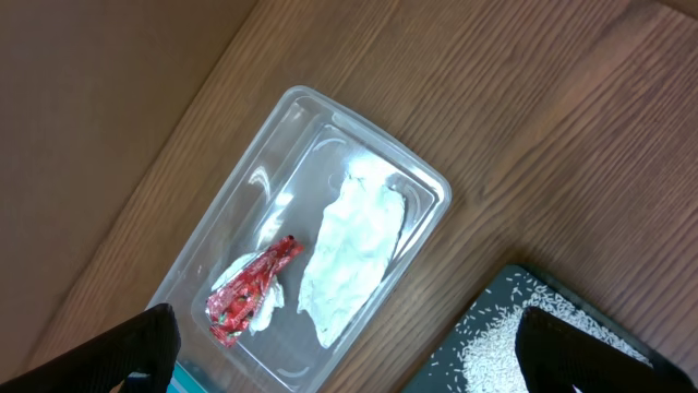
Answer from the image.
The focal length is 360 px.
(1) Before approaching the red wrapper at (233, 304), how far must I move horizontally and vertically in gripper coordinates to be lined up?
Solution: left: 12.9cm, down: 20.8cm
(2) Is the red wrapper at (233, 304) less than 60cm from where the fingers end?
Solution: yes
